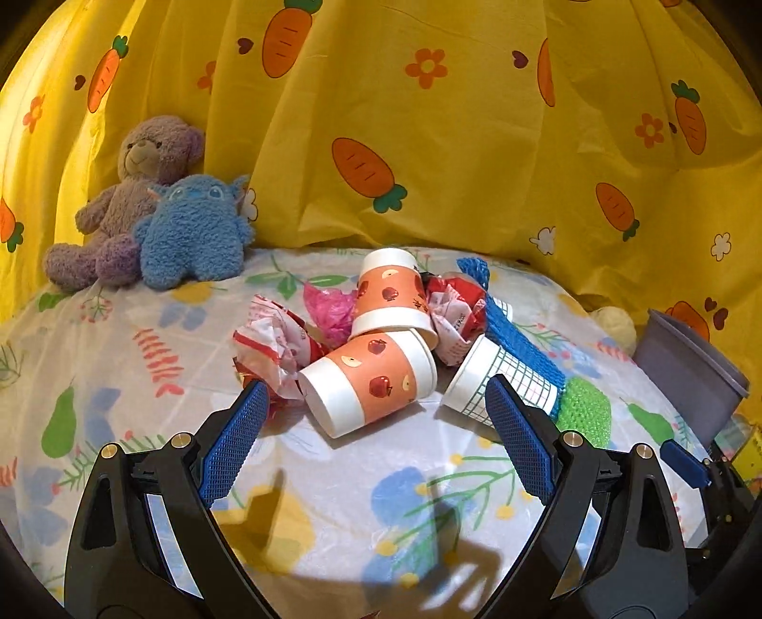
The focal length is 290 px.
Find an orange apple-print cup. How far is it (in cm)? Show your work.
Location: (371, 377)
Opposite edges: (308, 405), (429, 349)
Size in pixels = √((429 - 308)² + (405 - 349)²) = 133 px
True size ≈ 9.1 cm
Depth = focal length · true size / size in pixels = 290 · 9.1 / 133 = 19.8 cm
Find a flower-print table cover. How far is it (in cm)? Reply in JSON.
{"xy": [398, 519], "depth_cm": 13.9}
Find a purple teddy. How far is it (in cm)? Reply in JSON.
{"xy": [160, 151], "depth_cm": 36.2}
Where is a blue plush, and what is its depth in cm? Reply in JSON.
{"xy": [196, 235], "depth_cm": 34.8}
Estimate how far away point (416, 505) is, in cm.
14.7
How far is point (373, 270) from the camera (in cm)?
24.1
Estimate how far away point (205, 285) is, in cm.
35.4
